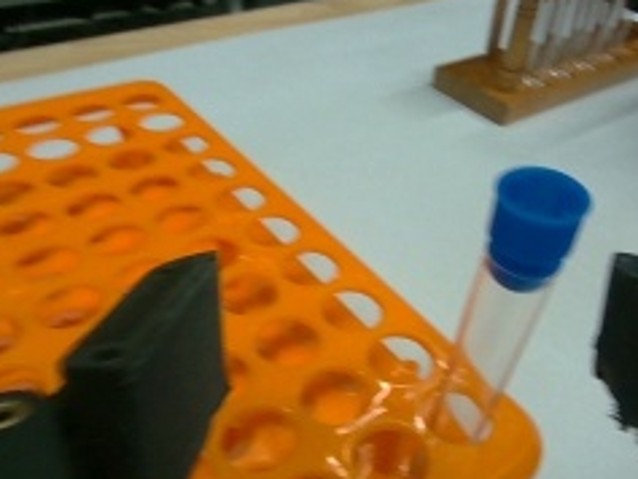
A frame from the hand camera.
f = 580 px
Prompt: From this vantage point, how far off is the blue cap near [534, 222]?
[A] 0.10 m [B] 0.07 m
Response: A

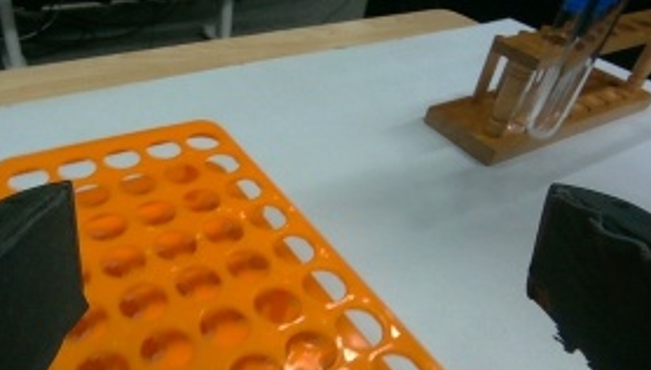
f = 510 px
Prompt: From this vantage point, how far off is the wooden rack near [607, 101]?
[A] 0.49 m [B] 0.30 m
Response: A

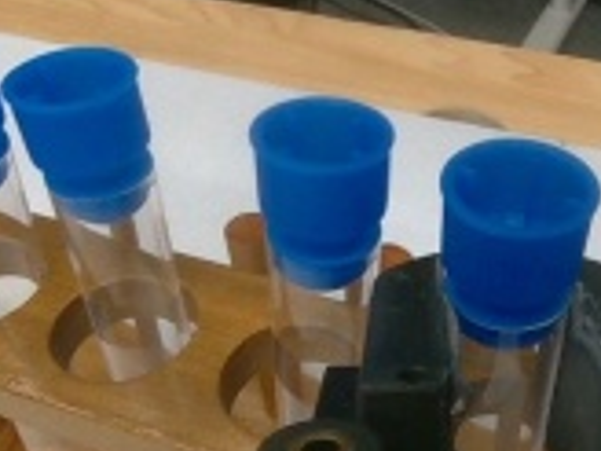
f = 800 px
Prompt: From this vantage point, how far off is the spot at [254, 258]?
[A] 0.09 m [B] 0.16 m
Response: B

